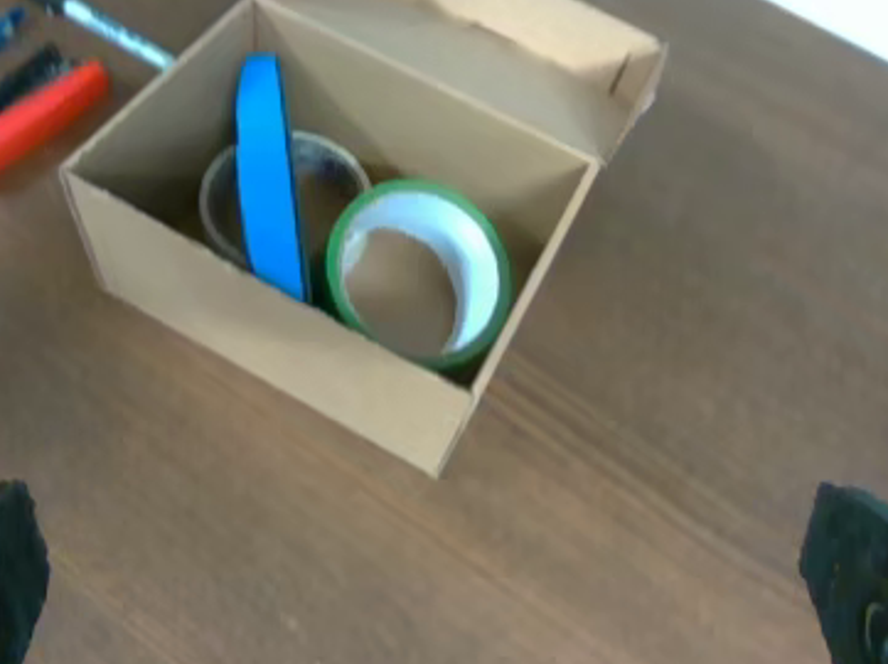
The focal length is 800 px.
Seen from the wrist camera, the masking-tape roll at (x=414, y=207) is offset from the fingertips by 1.0 centimetres left.
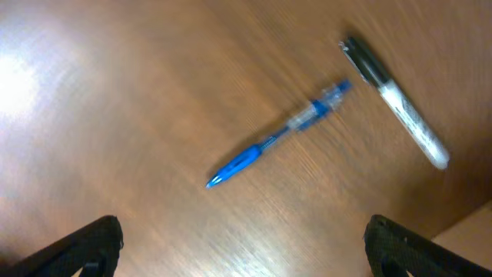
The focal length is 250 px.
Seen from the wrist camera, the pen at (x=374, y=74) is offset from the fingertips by 9.8 centimetres right.
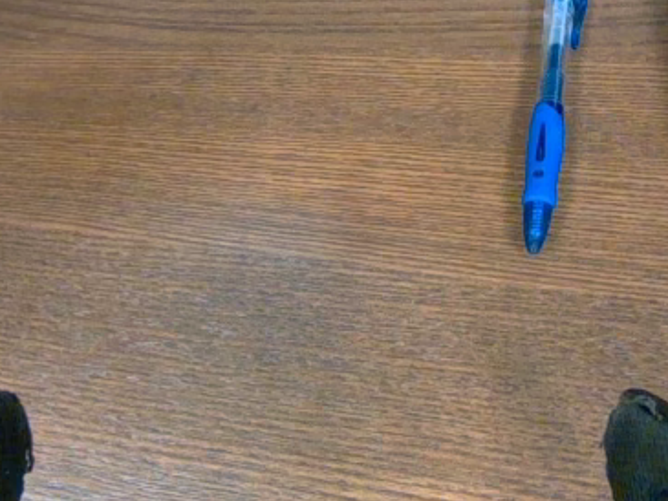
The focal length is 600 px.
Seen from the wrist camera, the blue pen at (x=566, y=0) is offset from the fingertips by 9.5 centimetres right.
